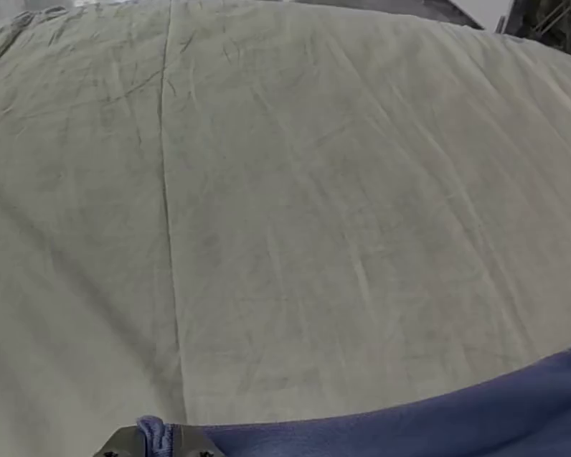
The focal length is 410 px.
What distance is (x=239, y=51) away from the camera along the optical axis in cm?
44.6

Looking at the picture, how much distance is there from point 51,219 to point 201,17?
0.411 meters

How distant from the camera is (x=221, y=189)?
27.7 cm

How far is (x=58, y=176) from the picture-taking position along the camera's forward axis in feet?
0.851

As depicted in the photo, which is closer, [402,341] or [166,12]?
[402,341]

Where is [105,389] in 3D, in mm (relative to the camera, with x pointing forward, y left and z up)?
(168, 81, -76)

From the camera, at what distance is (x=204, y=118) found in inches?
13.21

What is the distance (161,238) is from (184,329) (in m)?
0.064

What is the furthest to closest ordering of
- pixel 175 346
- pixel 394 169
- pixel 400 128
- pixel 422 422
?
pixel 400 128 > pixel 394 169 > pixel 175 346 > pixel 422 422

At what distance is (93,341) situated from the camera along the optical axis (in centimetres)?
18.3

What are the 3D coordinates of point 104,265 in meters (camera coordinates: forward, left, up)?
(0.216, 0.103, -0.021)

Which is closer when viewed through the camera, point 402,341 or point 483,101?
point 402,341

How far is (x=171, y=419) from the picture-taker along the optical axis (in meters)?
0.167

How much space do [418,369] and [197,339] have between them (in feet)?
0.398

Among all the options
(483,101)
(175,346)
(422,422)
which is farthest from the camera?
(483,101)

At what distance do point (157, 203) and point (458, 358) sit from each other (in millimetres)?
209

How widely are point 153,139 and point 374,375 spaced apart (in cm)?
23.1

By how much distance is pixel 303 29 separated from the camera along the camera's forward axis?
52.9 cm

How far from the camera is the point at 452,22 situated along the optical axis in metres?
2.592

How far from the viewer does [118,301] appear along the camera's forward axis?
0.662ft

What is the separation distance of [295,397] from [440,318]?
10.5 cm

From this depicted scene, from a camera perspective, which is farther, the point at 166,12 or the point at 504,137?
the point at 166,12

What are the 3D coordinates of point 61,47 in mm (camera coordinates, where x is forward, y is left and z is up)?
(417, 258, 230)
